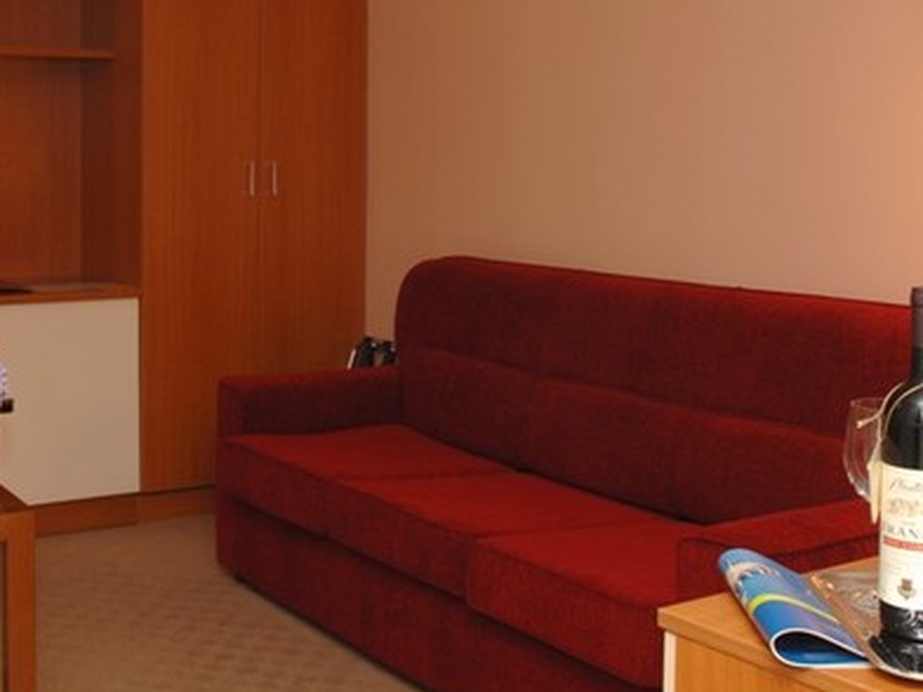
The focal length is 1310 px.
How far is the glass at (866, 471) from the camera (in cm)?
127.2
